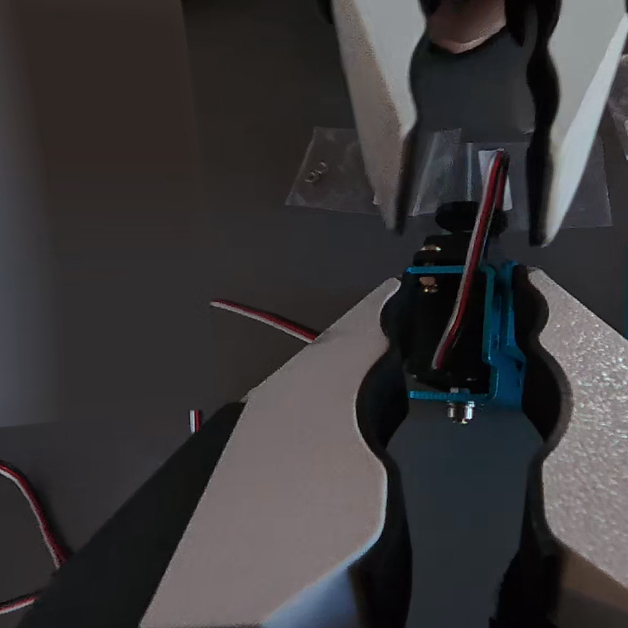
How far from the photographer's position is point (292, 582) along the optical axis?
0.228ft

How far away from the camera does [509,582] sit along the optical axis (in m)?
0.16

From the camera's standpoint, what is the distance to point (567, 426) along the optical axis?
0.266ft

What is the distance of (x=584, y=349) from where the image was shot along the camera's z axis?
0.10 meters

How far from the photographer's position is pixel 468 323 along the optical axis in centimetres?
14.3
